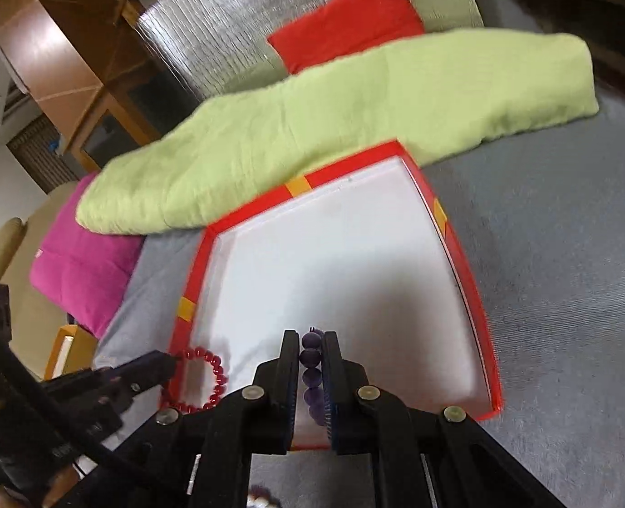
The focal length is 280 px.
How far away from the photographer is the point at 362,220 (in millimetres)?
257

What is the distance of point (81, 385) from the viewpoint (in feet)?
0.424

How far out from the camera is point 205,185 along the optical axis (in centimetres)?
34.5

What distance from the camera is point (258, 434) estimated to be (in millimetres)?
62

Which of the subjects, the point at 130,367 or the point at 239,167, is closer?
the point at 130,367

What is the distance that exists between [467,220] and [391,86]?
0.201 m

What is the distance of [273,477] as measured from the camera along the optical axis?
0.477 ft

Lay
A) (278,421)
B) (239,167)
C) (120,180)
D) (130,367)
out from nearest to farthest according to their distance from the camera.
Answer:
(278,421)
(130,367)
(239,167)
(120,180)

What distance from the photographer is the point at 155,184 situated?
0.379 meters

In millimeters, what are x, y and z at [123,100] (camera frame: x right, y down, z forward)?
(-602, -504, 641)

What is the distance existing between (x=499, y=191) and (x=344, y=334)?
185 mm

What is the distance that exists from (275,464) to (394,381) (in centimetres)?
10.2

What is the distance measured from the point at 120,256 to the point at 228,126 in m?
0.341

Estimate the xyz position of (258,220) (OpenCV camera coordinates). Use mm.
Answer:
(-68, -43, 347)

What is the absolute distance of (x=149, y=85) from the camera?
729mm

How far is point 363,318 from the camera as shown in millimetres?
193

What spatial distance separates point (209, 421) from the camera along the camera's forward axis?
0.210ft

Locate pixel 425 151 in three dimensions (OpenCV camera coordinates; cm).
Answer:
(12.0, -11.0, 26.6)

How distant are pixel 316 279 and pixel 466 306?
12.6cm

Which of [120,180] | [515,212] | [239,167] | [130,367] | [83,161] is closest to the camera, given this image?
[130,367]

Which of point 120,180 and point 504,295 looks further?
point 120,180

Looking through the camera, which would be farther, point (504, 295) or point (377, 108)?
point (377, 108)

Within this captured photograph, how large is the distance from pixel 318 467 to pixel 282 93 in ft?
1.831
